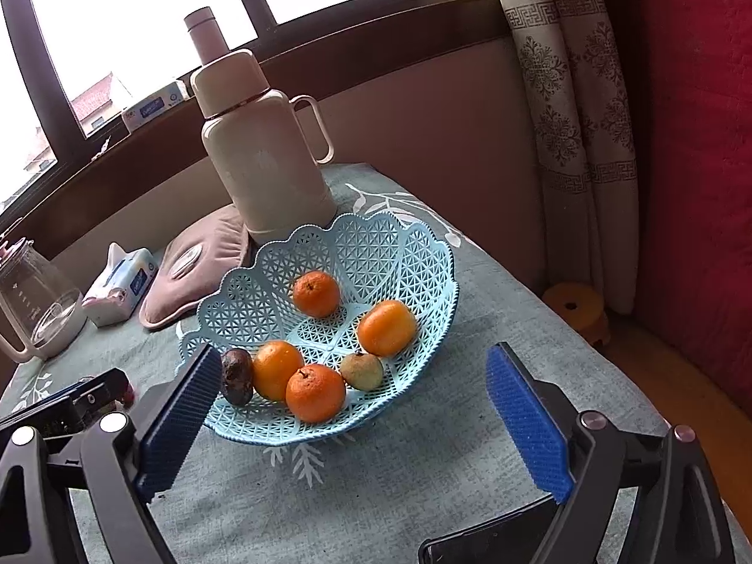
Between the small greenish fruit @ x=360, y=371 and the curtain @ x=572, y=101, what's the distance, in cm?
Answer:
Approx. 74.4 cm.
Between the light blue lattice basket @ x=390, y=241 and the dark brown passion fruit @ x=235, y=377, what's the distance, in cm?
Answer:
Approx. 16.4 cm.
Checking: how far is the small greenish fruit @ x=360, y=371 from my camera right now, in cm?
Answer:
Approx. 22.0 cm.
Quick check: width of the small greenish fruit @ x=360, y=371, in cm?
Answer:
Approx. 2.8 cm.
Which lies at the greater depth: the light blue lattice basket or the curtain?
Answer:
The curtain.
